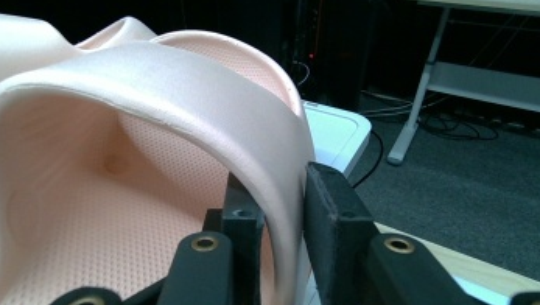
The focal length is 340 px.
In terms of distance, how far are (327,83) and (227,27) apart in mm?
600

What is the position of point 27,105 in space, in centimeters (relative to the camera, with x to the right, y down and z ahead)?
(-7.6, -1.5, 10.1)

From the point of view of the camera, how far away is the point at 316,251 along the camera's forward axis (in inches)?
3.30

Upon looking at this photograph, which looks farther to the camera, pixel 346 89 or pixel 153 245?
pixel 346 89

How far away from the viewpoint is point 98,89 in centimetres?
7.8

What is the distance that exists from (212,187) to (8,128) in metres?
0.098

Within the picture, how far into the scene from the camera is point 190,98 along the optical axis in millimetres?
84

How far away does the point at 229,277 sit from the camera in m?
0.060

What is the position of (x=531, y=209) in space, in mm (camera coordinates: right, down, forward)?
(1076, 236, 1451)

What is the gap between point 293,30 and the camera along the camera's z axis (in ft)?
6.026

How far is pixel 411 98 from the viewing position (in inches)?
83.65

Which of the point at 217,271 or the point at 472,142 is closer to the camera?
the point at 217,271

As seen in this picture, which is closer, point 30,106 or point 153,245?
point 30,106

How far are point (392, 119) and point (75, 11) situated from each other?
66.31 inches

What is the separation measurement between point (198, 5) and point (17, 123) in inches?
59.14

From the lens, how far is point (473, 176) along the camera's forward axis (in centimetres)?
161.0

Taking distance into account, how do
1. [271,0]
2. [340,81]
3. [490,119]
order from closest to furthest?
[271,0] < [340,81] < [490,119]

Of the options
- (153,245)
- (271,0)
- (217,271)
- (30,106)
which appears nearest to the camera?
(217,271)

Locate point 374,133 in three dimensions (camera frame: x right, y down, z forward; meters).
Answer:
(0.570, -0.106, 1.906)

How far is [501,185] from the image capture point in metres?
1.560

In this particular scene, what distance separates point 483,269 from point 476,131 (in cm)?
181.6

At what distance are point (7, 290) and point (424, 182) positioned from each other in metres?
1.653

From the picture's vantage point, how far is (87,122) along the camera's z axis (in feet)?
0.515
